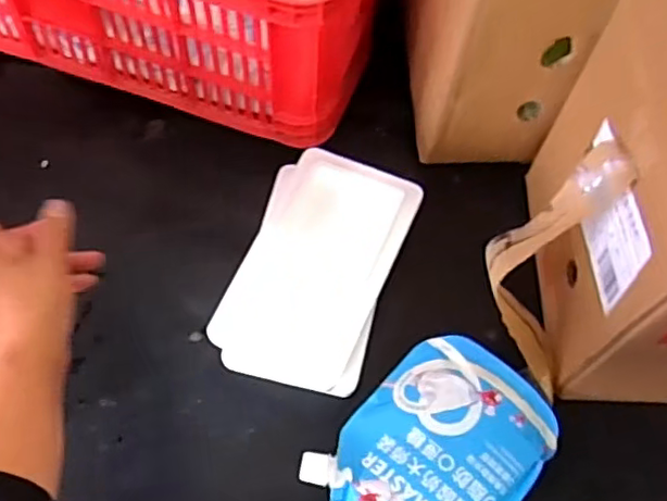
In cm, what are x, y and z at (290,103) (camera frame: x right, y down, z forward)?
(-4.3, -14.1, 66.7)

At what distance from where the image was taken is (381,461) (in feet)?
1.756

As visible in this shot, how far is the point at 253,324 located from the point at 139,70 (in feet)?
1.018

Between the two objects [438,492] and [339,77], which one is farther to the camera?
[339,77]

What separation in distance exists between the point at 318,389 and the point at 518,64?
325mm

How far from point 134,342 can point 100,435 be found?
0.089 meters

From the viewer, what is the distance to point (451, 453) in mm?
538

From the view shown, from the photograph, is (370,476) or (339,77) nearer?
(370,476)

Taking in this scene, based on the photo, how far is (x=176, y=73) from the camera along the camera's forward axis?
0.695 metres

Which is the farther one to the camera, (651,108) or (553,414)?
(553,414)

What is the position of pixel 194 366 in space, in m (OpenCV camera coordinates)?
(-0.126, 0.106, 0.592)

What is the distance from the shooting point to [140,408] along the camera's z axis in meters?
0.575

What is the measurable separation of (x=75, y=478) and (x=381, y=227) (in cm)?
35.0

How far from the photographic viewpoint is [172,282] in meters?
0.637

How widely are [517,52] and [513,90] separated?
0.140ft

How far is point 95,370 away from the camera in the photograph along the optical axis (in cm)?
58.3

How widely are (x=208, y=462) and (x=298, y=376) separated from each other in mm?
109

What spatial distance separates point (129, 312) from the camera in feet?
2.015

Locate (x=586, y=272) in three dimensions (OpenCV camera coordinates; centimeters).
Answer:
(19.6, 1.9, 53.6)

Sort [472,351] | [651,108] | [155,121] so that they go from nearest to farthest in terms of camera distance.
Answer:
[651,108], [472,351], [155,121]

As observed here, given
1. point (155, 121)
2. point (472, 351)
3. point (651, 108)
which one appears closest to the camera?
point (651, 108)

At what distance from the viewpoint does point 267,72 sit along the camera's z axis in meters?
0.644

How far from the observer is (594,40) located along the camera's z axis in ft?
1.842
